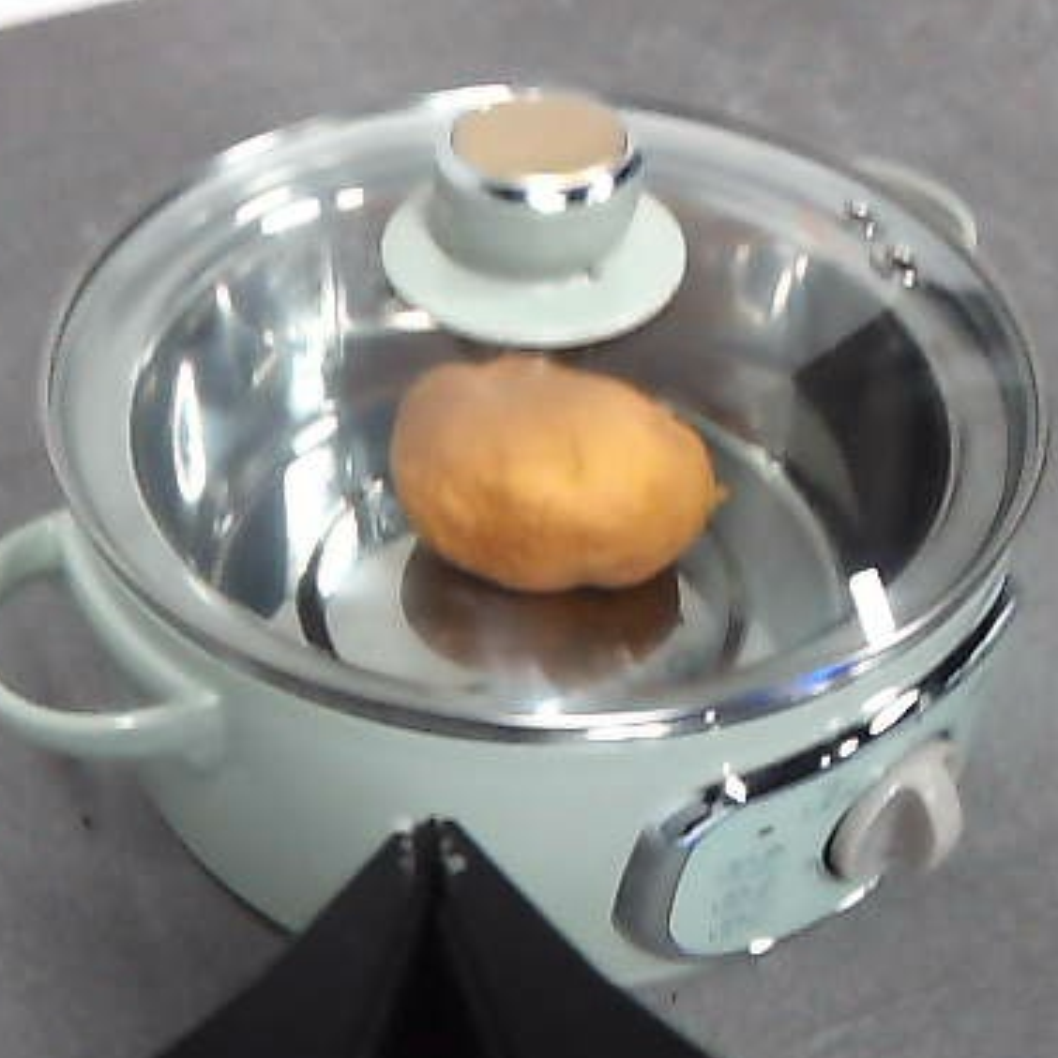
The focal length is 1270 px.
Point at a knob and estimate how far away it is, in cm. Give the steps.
Pixel: (904, 823)
Edge pixels: (850, 879), (952, 778)
Span in the image = √((952 − 850)² + (879 − 778)²) = 144 px
Actual span ≈ 3.3 cm
Depth = focal length × actual span / span in the image = 1270 × 3.3 / 144 = 29.1 cm
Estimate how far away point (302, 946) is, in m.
0.10
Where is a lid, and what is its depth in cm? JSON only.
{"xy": [811, 316], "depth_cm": 37.1}
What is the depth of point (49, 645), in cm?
44.2
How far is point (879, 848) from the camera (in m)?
0.30
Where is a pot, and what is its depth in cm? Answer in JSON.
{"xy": [704, 752], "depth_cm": 25.8}
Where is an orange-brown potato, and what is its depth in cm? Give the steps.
Pixel: (541, 476)
Edge pixels: (392, 472), (713, 472)
Span in the image = 713 − 392 = 321 px
Actual span ≈ 9.4 cm
Depth = focal length × actual span / span in the image = 1270 × 9.4 / 321 = 37.2 cm
